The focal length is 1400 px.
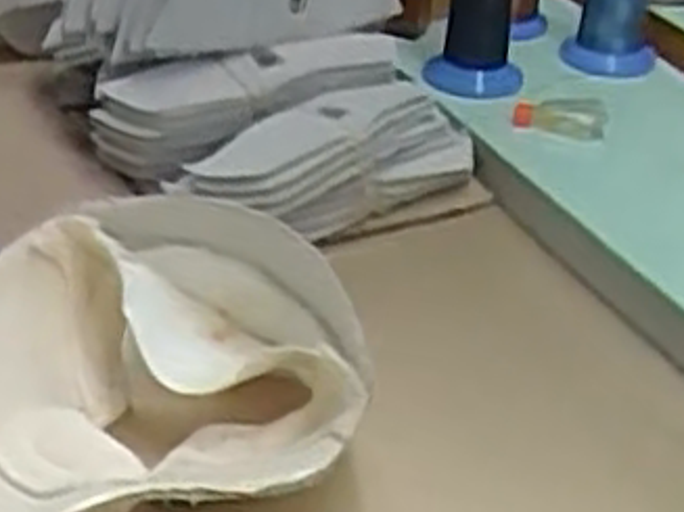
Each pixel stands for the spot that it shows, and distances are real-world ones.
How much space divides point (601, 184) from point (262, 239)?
0.302 m

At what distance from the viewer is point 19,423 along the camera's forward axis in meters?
0.623

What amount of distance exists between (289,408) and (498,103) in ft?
1.093

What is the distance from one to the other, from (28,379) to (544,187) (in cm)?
39.1

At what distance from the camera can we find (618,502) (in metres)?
0.675

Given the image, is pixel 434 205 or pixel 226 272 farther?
pixel 434 205

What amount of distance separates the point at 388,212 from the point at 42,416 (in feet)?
0.950

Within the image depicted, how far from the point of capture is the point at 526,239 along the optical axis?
2.822 ft

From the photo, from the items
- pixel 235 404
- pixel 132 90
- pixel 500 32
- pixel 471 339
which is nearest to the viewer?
pixel 235 404

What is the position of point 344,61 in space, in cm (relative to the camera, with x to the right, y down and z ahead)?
(0.2, -12.4, 90.0)

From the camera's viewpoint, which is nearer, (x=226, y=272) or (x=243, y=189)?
(x=226, y=272)

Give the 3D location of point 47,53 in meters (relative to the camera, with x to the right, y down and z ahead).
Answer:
(-0.203, -0.140, 0.981)

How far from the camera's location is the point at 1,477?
594 mm

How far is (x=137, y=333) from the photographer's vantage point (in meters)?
0.688

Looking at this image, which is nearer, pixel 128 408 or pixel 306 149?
pixel 128 408

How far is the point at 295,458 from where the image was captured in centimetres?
61.5

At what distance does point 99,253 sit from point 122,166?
0.193 metres

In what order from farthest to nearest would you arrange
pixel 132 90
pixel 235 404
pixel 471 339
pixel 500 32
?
pixel 500 32 > pixel 132 90 > pixel 471 339 > pixel 235 404

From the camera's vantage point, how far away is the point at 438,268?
84.6 cm

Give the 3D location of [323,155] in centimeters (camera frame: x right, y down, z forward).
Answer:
(-1.1, -5.8, 81.1)

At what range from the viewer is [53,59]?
3.209 ft

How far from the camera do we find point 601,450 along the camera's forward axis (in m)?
0.709

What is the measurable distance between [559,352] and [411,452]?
0.392 ft
